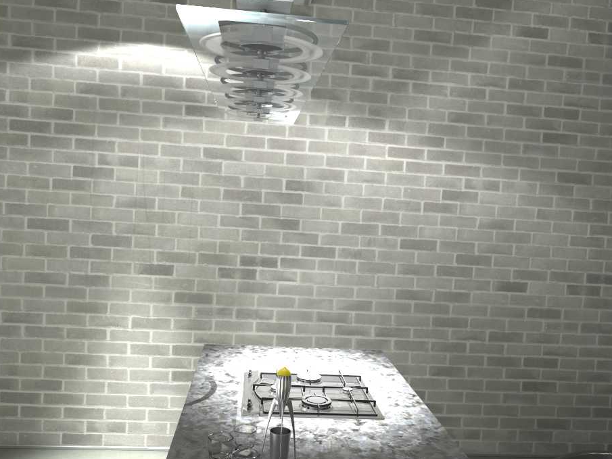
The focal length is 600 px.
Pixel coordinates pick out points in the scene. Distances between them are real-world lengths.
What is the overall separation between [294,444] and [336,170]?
2.52 metres

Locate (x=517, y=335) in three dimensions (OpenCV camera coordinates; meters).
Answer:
(1.49, 0.75, 4.19)

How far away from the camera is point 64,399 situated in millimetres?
3942

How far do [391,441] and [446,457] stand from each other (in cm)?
19

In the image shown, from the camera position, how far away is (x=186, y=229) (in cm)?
394

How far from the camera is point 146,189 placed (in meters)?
3.91

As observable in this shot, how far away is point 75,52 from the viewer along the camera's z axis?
382cm

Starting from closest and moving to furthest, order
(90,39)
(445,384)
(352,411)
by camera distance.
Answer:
(352,411) < (90,39) < (445,384)

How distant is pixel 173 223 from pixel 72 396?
1312mm

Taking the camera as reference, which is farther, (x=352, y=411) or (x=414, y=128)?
(x=414, y=128)

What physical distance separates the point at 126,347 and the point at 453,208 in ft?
7.79

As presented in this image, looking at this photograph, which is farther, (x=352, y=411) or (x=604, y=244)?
(x=604, y=244)

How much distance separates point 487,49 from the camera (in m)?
4.04

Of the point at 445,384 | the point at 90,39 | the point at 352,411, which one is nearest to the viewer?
the point at 352,411

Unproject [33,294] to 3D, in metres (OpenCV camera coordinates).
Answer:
(-1.75, 0.42, 3.88)

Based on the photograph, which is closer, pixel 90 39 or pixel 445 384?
pixel 90 39

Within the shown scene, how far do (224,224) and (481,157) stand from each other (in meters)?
1.81

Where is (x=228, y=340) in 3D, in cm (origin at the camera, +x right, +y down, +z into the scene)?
(-52, 74, 401)

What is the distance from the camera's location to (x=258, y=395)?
7.32ft

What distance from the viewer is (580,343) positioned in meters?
4.23

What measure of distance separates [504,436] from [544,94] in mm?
2406

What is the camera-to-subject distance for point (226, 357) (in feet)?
9.08

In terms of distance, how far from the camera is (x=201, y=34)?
115 cm
